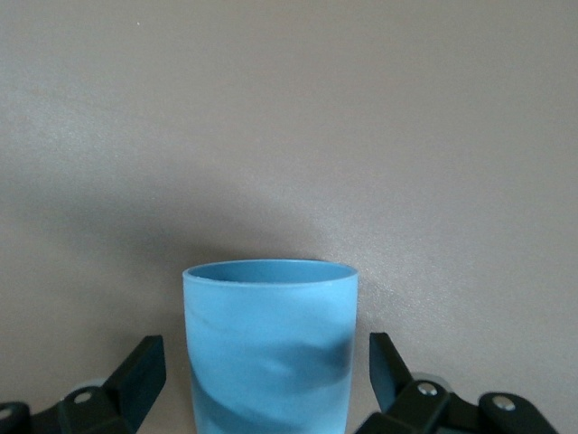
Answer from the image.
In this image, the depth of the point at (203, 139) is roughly 20 centimeters.
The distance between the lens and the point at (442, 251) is 20 centimeters.
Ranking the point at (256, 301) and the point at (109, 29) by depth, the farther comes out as the point at (109, 29).
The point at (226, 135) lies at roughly 20 centimeters from the camera.
